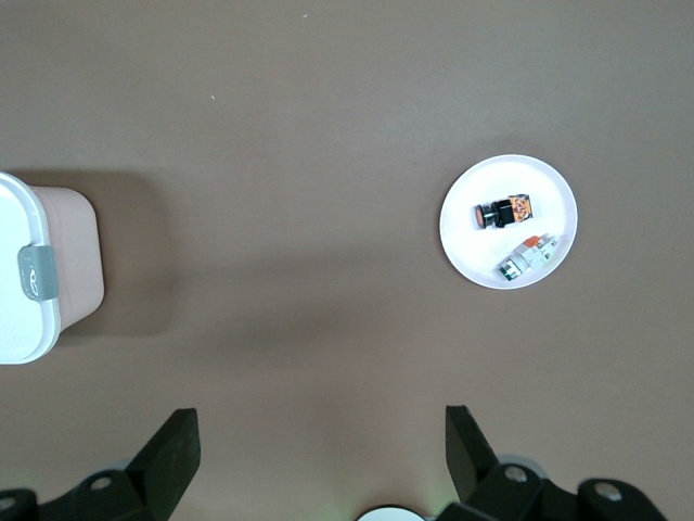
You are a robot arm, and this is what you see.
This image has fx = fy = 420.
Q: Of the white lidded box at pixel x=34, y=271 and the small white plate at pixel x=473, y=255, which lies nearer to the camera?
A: The white lidded box, by the look of it.
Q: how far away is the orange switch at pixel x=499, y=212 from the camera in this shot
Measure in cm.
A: Somewhere near 55.7 cm.
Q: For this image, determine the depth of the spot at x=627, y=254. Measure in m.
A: 0.585 m from the camera.
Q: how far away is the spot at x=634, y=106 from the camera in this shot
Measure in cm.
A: About 54.9 cm.
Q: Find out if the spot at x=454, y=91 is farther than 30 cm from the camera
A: Yes.
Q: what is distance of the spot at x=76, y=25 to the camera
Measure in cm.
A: The depth is 58.3 cm.
